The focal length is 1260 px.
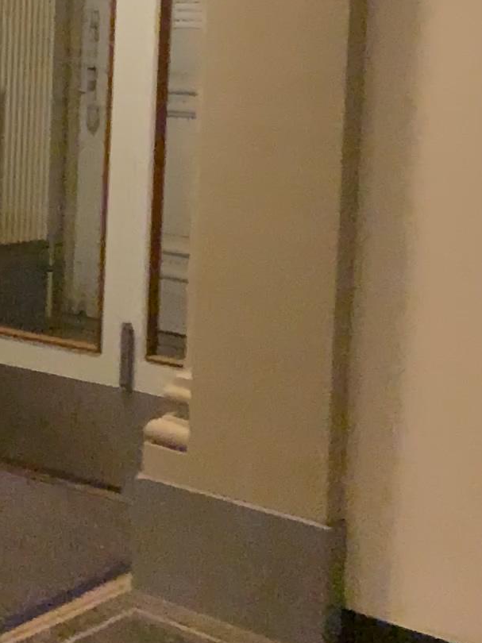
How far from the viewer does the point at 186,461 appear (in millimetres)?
3084

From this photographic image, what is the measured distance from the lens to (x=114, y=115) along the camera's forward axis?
12.3ft

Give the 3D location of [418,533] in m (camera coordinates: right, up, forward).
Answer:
(0.38, -0.45, 2.86)

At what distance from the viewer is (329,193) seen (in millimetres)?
2831

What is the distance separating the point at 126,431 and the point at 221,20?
1487mm

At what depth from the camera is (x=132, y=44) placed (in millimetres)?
3674

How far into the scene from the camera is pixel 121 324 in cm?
394

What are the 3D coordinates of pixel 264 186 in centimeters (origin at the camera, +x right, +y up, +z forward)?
(5, 30, 288)

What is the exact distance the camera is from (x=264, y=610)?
9.86 ft

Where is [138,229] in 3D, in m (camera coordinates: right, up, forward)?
(-0.31, 0.27, 3.78)

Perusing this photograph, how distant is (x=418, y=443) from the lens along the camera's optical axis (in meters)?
2.83

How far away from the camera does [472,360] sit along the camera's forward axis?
8.99 ft

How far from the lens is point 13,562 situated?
3.28m
